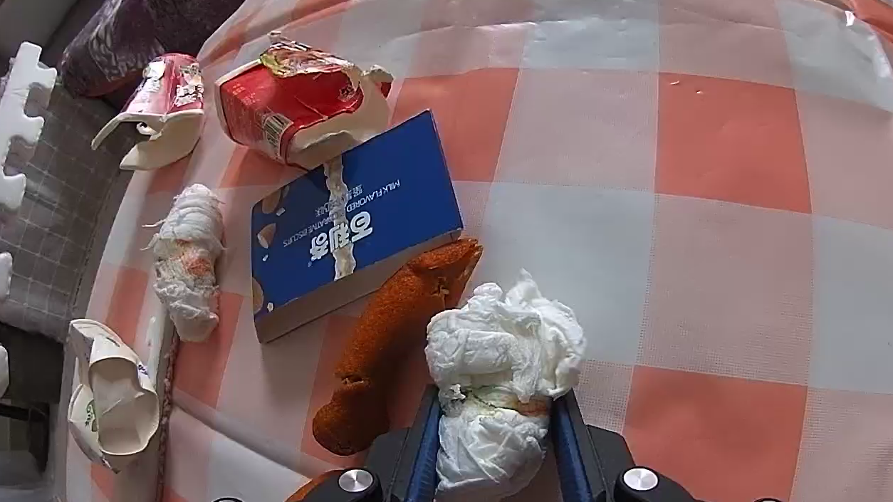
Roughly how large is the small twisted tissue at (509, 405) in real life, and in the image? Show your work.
Physical size ~ 5.4 cm
Endpoints: (501, 289), (516, 492)
Apparent size = sqrt((516 - 501)**2 + (492 - 289)**2) = 204 px
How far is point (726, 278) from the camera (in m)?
0.123
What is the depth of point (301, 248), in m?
0.152
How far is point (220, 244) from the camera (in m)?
0.186
